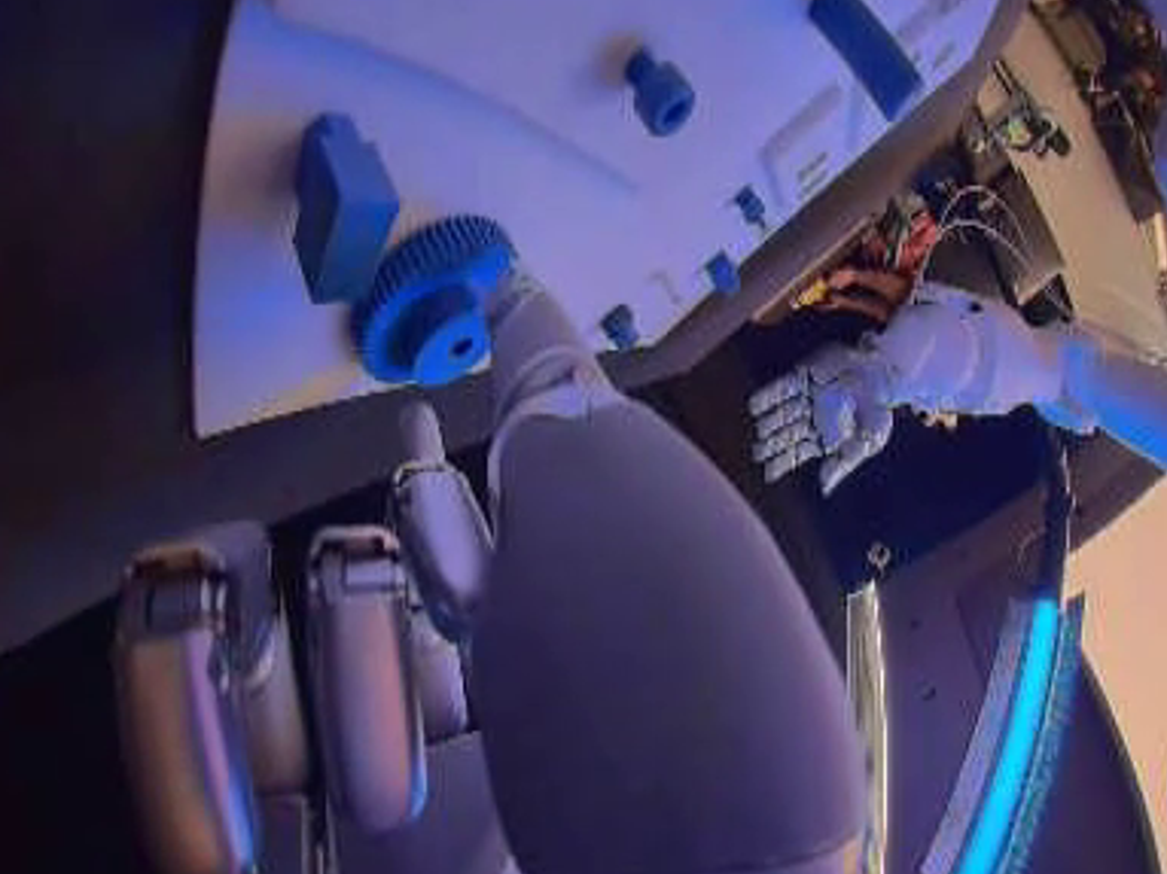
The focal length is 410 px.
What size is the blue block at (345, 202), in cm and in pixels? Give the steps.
Actual span: about 3.0 cm
Opposite edges: (345, 117), (345, 303)
Span in pixels = 303 - 117 = 186 px
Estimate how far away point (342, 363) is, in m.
0.136
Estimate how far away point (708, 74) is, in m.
0.092
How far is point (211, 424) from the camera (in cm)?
11.3
